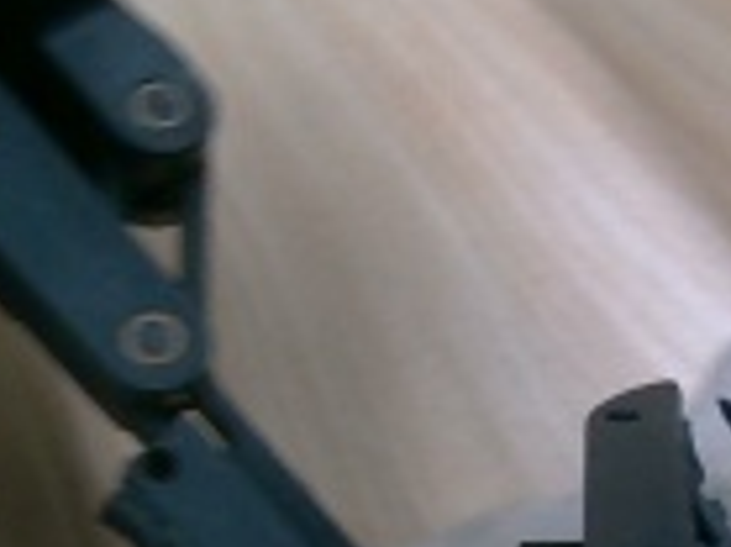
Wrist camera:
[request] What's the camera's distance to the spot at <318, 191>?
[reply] 7.9 in
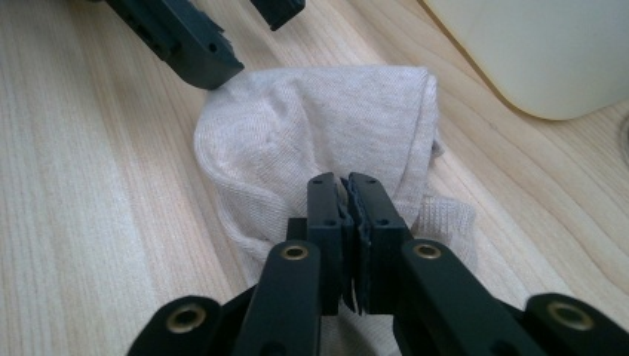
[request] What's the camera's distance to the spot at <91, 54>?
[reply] 5.9 in
